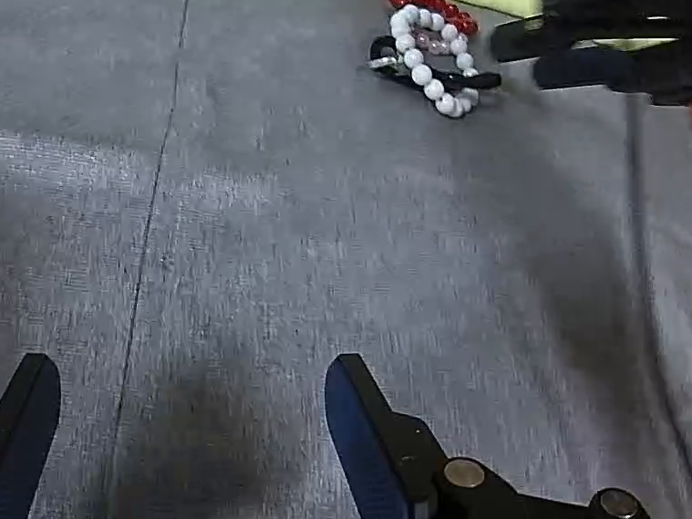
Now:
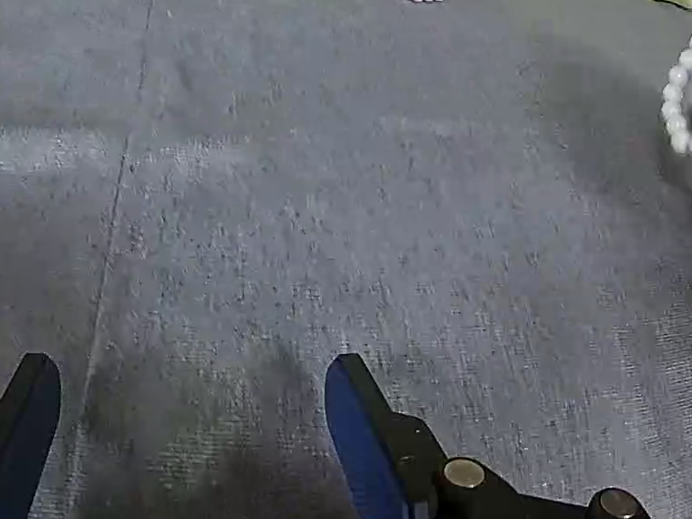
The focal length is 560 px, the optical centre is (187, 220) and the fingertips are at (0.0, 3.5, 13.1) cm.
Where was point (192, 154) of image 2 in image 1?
[222, 186]
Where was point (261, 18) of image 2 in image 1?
[289, 49]
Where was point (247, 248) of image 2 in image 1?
[271, 287]
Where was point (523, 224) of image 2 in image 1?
[514, 283]
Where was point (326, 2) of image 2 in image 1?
[351, 41]
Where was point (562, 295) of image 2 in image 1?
[542, 350]
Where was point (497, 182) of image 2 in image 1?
[495, 242]
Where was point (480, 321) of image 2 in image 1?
[471, 370]
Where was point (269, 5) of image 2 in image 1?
[296, 36]
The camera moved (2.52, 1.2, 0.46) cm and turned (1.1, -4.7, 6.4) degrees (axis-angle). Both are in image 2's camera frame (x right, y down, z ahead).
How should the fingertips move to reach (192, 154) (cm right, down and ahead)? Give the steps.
In image 1: (222, 186)
Lens distortion: small
With the camera's turn undone = (222, 186) rotated by (-1.1, 4.7, -6.4) degrees = (265, 190)
Disparity in x = 265 - 192 = 73 px
Pixels from centre = 265 - 187 = 78 px
Depth = (focal length * move right - pixels from centre * move ahead) / disparity = (560 * 2.52 - 78 * 0.46) / 73 = (1411.2 - 35.88) / 73 = 1375.32 / 73 = 18.8 cm
Right of the camera = (x - centre x) * depth / focal length = (192 - 187) * 18.8 / 560 = 0.2 cm
Down from the camera = (y - centre y) * depth / focal length = (154 - 220) * 18.8 / 560 = -2.2 cm
From the fingertips = (right, down, depth) - fingertips = (0.2, -2.2, 18.8) - (0.0, 3.5, 13.1) = (0.2, -5.7, 5.7) cm
If I closed now, would that point be between the fingertips? no
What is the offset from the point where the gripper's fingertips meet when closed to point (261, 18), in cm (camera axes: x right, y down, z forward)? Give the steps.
In image 1: (289, 49)
Lens distortion: small
With the camera's turn undone = (289, 49) rotated by (-1.1, 4.7, -6.4) degrees = (317, 45)
Disparity in x = 317 - 261 = 56 px
Pixels from centre = 317 - 187 = 130 px
Depth = (focal length * move right - pixels from centre * move ahead) / disparity = (560 * 2.52 - 130 * 0.46) / 56 = (1411.2 - 59.8) / 56 = 1351.4 / 56 = 24.1 cm
Right of the camera ~ 3.3 cm
Down from the camera ~ -9.1 cm
From the fingertips = (right, down, depth) - fingertips = (3.3, -9.1, 24.1) - (0.0, 3.5, 13.1) = (3.3, -12.6, 11.0) cm
If I closed now, would that point be between the fingertips? no
